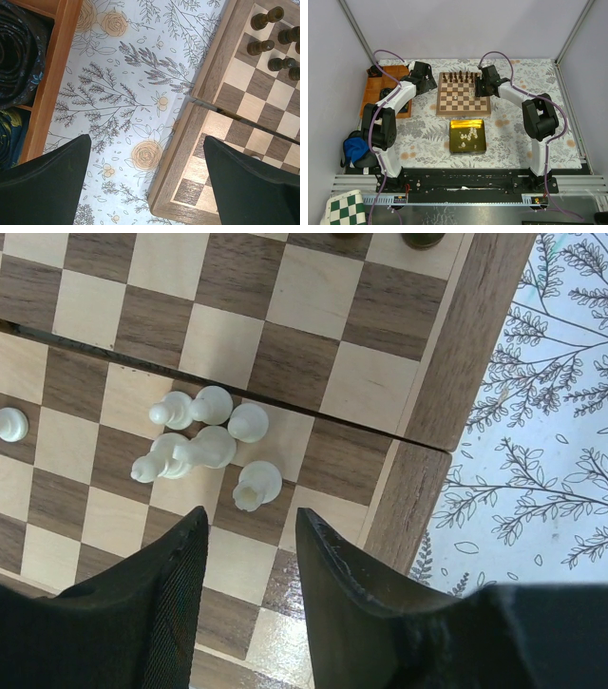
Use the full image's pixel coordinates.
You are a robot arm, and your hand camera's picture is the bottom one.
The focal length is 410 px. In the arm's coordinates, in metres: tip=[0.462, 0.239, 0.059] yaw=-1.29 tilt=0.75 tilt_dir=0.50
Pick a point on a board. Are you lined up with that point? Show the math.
Board: pixel (418, 423)
Spot straight below the gripper: (252, 516)
Gap right in the picture ≈ 0.060 m
Gap up in the picture ≈ 0.033 m
Picture right, in the arm's axes = (cos(yaw), sin(yaw)) = (cos(-1.29), sin(-1.29)) = (0.277, -0.961)
Picture up, in the arm's axes = (-sin(yaw), cos(yaw)) = (0.961, 0.277)
Move = gap right * picture right + gap up * picture up = 0.060 * (0.277, -0.961) + 0.033 * (0.961, 0.277) = (0.048, -0.049) m
New position = tip + move = (0.462, 0.239) + (0.048, -0.049) = (0.510, 0.190) m
Length of the move = sqrt(0.048^2 + (-0.049)^2) = 0.069 m
Lined up (within 0.02 m)? 0.069 >= 0.02, so no
